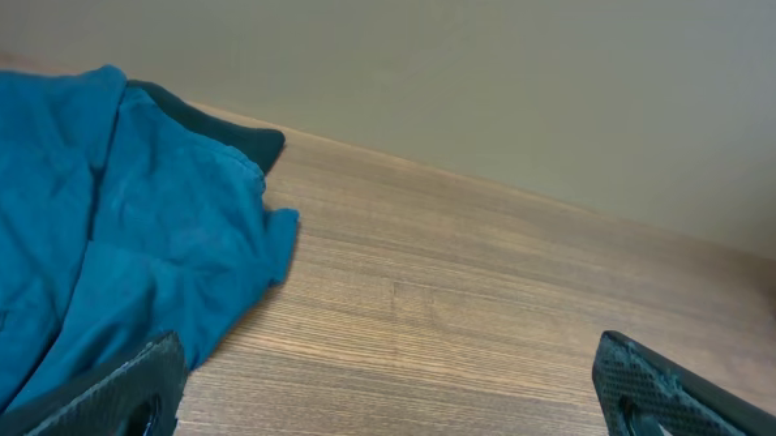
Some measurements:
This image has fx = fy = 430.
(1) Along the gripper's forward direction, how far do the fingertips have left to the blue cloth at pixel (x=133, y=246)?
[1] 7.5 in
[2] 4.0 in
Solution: [1] 7.5 in
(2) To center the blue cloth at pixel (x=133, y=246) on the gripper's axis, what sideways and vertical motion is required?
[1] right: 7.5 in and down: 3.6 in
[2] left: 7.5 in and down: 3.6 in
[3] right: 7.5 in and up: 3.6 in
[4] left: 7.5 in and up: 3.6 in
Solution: [2] left: 7.5 in and down: 3.6 in
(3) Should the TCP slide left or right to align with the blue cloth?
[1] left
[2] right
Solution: [1] left
